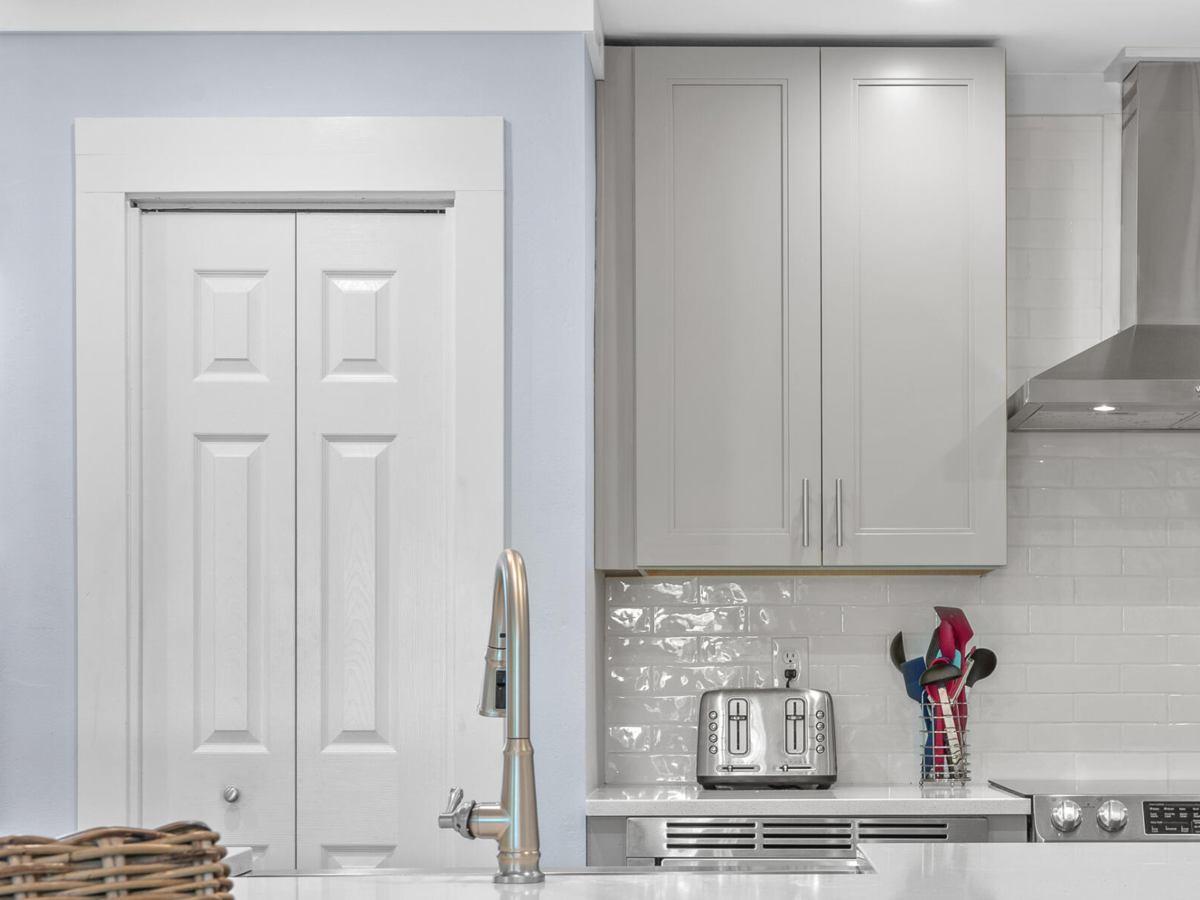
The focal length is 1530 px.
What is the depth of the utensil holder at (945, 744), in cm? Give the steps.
Edge pixels: (949, 701), (944, 798)
True size ≈ 24.1 cm
Size in pixels = √((949 - 944)² + (798 - 701)²) = 97 px
Distance = focal length × true size / size in pixels = 1530 × 24.1 / 97 = 380.1 cm
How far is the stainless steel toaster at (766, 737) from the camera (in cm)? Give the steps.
Edge pixels: (697, 737), (835, 737)
True size ≈ 33.1 cm
Size in pixels = 835 - 697 = 138 px
Distance = focal length × true size / size in pixels = 1530 × 33.1 / 138 = 367.0 cm
